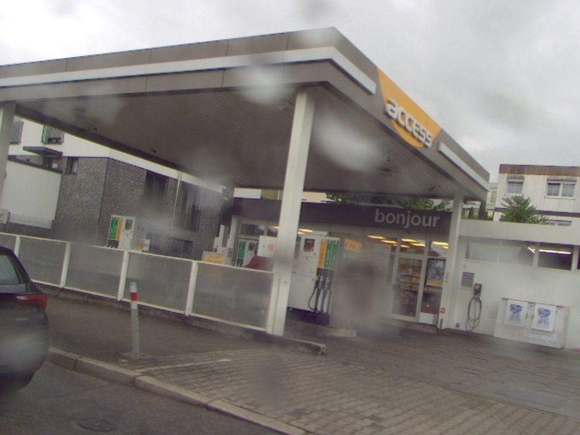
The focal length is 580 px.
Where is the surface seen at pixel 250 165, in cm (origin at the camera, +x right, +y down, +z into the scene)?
(-130, -163, 1924)

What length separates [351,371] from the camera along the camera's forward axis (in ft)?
27.6

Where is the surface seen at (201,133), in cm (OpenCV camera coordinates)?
(-237, -217, 1593)

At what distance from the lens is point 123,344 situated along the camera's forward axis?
318 inches

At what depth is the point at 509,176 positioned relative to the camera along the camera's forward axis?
41168 millimetres

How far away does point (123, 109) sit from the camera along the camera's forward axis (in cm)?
1490

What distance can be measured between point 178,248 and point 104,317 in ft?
65.4

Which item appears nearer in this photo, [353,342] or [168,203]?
[353,342]

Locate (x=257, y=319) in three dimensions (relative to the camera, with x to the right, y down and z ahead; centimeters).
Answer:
(-56, 170, 996)

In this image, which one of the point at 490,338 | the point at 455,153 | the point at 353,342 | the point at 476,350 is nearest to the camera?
the point at 353,342

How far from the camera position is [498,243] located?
17.9m

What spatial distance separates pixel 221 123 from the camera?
14.5 m

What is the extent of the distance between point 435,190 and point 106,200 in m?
14.2

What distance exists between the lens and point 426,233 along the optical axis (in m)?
19.3

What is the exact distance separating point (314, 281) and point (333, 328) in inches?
48.5

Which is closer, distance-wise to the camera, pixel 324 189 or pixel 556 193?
pixel 324 189

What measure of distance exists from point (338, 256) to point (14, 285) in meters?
9.13

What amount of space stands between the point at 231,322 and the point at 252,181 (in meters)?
12.3

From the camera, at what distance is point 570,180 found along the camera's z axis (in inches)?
1538

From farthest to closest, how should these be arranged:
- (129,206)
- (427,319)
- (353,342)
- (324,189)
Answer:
(129,206), (324,189), (427,319), (353,342)

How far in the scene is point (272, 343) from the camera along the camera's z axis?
31.7 feet

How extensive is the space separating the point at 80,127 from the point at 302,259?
8.34 m

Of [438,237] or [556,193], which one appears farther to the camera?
[556,193]
